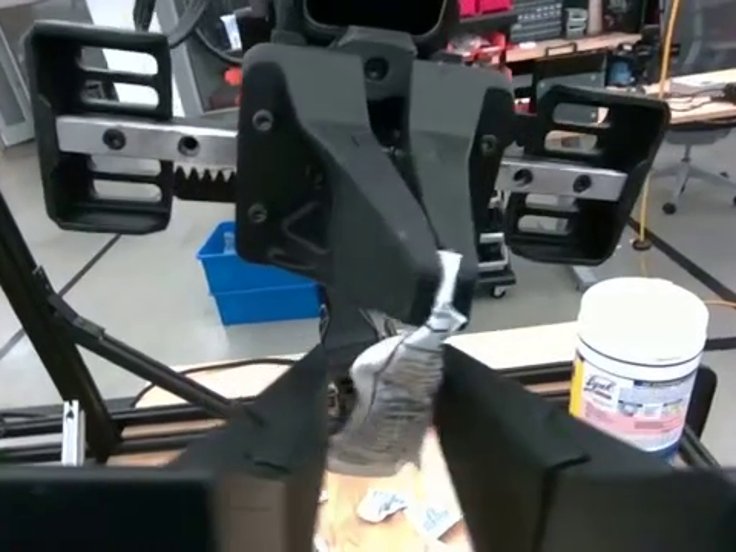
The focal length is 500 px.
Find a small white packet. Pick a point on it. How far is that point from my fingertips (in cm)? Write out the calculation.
Where the fingertips would meet: pixel (378, 363), depth ~ 10.9 cm
Small white packet: pixel (384, 503), depth ~ 57.1 cm
Forward = object depth - fingertip depth = 57.1 - 10.9 = 46.2 cm
Right of the fingertips ~ 5.2 cm
Down from the fingertips ~ 24.2 cm
Total distance = sqrt(forward**2 + right**2 + down**2) = sqrt(46.2**2 + 5.2**2 + 24.2**2) = 52.4 cm
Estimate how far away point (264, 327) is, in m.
2.43
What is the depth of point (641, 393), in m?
0.47
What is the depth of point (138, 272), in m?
3.24
